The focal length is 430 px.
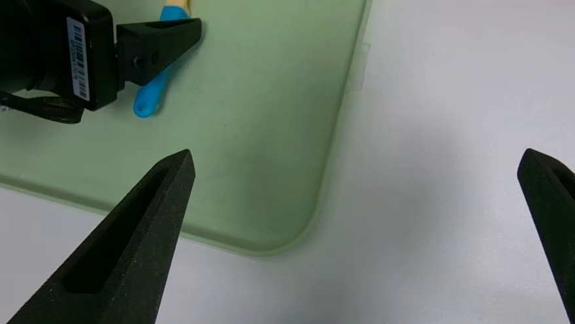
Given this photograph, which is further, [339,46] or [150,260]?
[339,46]

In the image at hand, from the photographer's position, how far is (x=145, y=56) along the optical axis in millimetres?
231

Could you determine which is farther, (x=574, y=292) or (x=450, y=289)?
(x=450, y=289)

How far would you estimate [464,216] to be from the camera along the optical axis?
0.227 m

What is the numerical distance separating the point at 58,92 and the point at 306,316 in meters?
0.180

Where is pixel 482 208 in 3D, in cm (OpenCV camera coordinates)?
(10.7, 2.5, 22.5)

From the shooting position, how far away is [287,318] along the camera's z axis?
0.784 feet

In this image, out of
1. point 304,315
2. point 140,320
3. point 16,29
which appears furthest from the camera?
point 304,315

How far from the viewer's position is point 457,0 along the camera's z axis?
0.839 ft

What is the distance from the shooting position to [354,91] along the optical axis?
25.9 cm

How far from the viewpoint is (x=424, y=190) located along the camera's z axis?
235 millimetres

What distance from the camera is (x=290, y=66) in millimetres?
272

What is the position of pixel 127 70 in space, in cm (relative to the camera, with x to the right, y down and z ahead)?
(-8.3, -4.7, 23.0)

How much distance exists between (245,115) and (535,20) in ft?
0.596

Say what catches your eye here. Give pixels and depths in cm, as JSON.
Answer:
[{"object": "table", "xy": [518, 74], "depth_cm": 23.6}]

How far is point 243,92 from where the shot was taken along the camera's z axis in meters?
0.276

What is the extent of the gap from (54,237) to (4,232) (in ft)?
0.135
